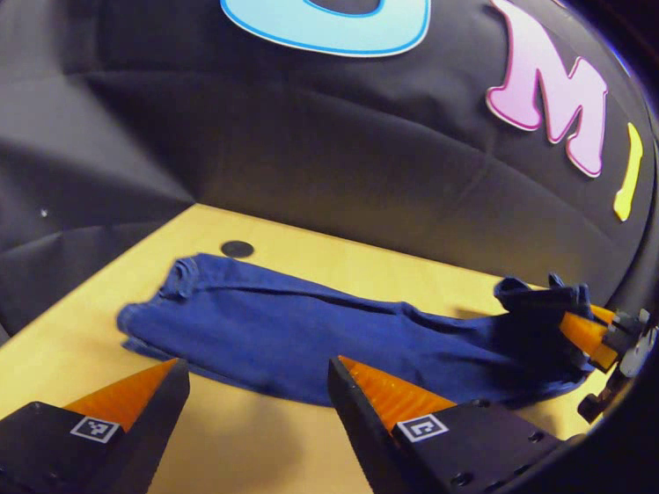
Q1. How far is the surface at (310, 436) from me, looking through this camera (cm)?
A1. approximately 18.0 cm

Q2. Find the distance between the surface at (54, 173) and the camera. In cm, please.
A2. approximately 31.5 cm

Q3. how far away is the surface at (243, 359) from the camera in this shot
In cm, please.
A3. approximately 23.5 cm

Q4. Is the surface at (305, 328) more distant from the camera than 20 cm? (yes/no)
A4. yes

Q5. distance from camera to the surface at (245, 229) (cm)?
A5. approximately 50.1 cm

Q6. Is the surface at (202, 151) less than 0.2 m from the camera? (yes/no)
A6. no

